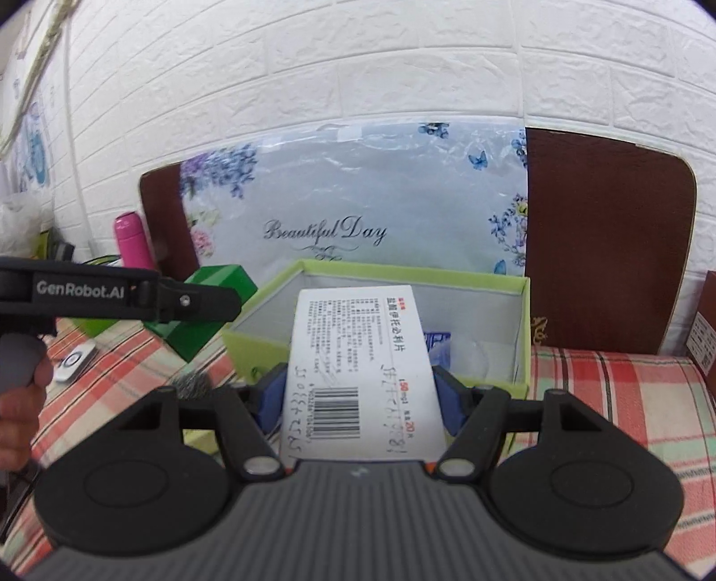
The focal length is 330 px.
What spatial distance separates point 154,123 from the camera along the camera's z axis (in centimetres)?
46.1

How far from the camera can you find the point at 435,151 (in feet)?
1.022

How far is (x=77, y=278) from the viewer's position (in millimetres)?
90

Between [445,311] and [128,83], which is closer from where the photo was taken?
[445,311]

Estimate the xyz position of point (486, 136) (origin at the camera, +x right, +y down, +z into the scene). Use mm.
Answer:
(126, -150, 285)

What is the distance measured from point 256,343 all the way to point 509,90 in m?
0.351

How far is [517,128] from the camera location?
0.273 meters

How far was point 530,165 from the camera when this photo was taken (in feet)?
0.920

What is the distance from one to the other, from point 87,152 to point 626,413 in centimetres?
112.2

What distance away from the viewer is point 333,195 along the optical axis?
376 millimetres

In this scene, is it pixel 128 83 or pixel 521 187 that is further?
pixel 128 83

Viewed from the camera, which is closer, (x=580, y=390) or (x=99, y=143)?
(x=580, y=390)

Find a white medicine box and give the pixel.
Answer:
[358,371]

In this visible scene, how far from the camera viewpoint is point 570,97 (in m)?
0.247

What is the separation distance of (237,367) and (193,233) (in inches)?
11.01

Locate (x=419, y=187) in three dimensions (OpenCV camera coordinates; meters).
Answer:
(0.064, -0.106, 0.335)

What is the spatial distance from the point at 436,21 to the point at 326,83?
0.491 ft

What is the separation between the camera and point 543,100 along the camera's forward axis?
0.261m
